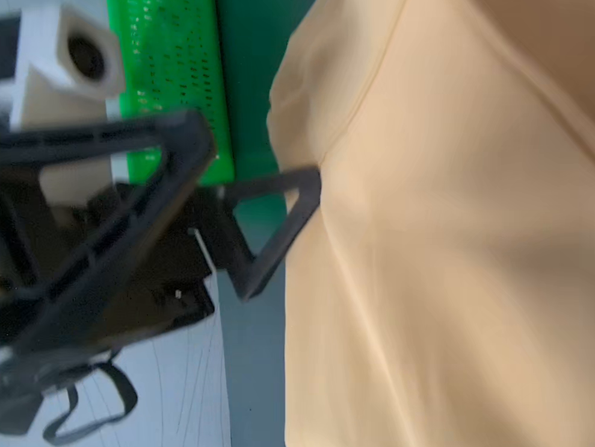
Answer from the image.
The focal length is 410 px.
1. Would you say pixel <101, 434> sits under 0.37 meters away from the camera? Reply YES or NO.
NO
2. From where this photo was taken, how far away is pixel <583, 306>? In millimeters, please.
I'd estimate 85 millimeters.
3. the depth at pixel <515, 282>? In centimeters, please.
Depth: 10.1 centimeters.
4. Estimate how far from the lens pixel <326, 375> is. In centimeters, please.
I'd estimate 18.5 centimeters.
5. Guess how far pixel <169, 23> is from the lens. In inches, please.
I'd say 17.6 inches.
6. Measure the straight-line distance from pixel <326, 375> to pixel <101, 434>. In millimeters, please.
About 621 millimeters.
